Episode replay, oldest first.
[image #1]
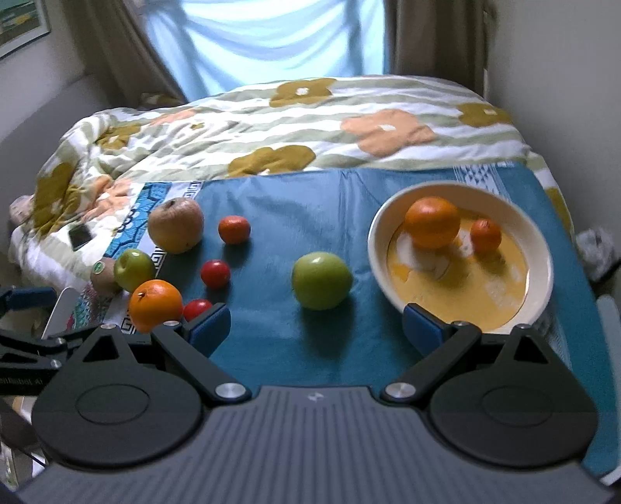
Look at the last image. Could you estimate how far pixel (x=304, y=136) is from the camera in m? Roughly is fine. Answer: 0.84 m.
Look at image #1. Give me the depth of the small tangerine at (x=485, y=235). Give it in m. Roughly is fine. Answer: 0.26 m.
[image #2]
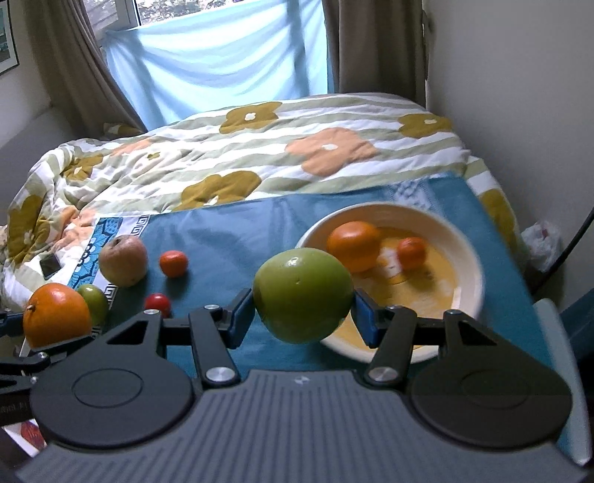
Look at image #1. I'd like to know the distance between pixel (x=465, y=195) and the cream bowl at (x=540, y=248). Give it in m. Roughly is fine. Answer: 0.11 m.
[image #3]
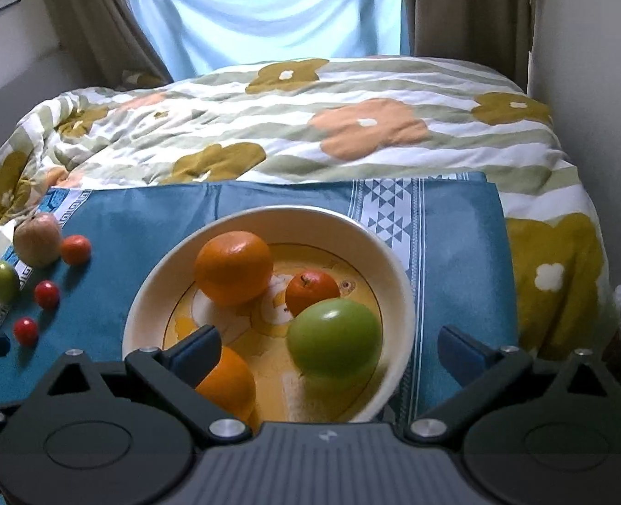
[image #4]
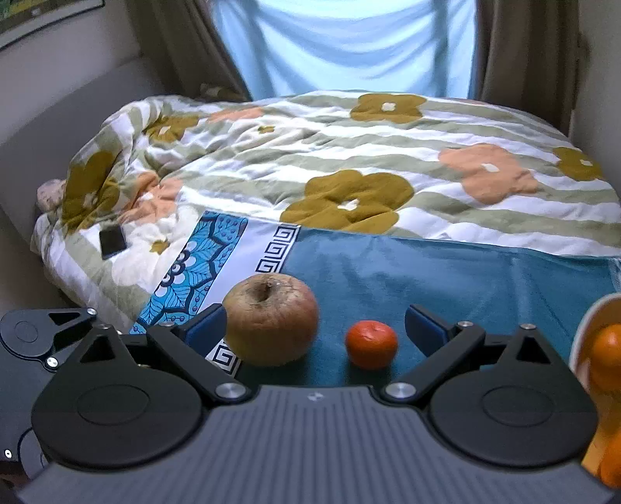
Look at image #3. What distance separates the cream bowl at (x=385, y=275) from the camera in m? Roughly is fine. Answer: 0.23 m.
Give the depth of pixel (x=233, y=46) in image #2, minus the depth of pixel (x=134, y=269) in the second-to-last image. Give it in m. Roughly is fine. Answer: 0.95 m.
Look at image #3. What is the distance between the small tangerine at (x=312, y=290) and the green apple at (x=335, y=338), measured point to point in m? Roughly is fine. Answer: 0.06 m.
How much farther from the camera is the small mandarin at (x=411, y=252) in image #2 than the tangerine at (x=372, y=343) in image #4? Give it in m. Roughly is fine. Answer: 0.09 m.
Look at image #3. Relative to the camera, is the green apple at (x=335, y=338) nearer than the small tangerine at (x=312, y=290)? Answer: Yes.
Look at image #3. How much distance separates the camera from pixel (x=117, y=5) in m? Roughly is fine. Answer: 1.14 m.
